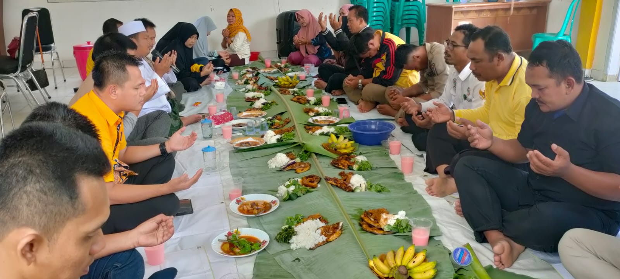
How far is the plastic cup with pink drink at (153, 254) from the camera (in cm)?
223.0
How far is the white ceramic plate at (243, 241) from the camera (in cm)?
235.7
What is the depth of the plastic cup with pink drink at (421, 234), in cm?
224.6
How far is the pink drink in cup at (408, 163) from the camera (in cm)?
318.4
